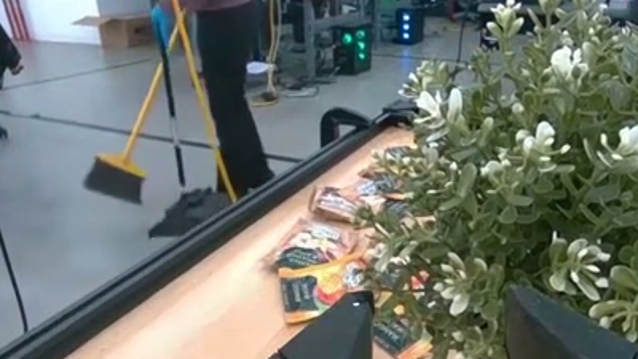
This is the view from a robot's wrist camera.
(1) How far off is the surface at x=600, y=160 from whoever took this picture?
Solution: In this image, the depth of the surface at x=600, y=160 is roughly 147 mm.
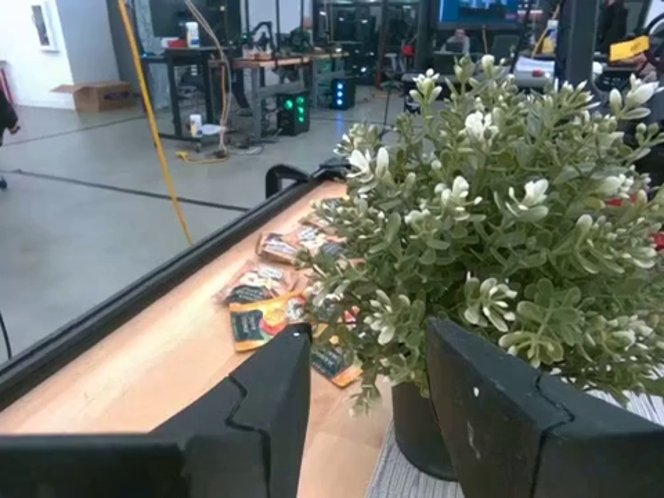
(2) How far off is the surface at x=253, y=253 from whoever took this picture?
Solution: In this image, the depth of the surface at x=253, y=253 is roughly 530 mm.
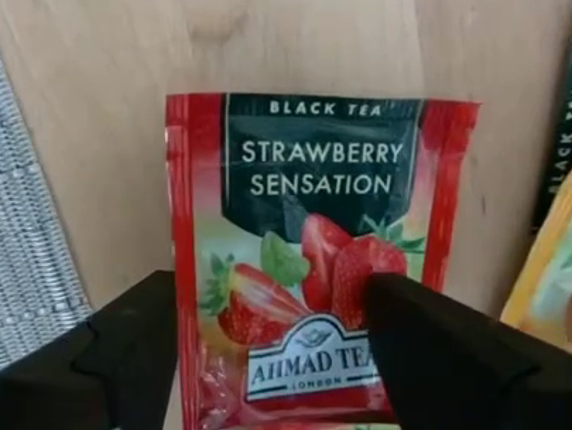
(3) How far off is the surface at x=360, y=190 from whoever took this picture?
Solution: In this image, the depth of the surface at x=360, y=190 is roughly 95 mm.
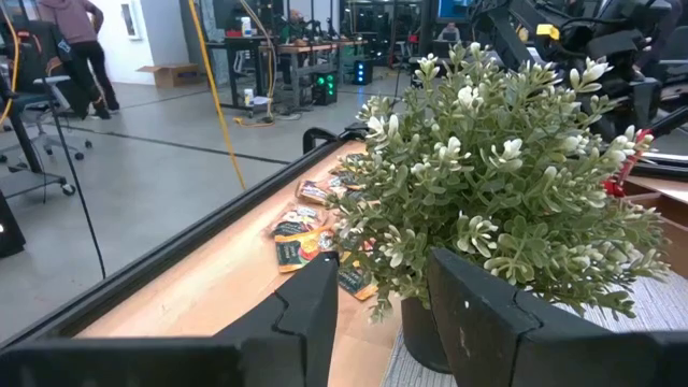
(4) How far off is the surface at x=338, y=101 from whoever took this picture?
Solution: In this image, the depth of the surface at x=338, y=101 is roughly 4771 mm.
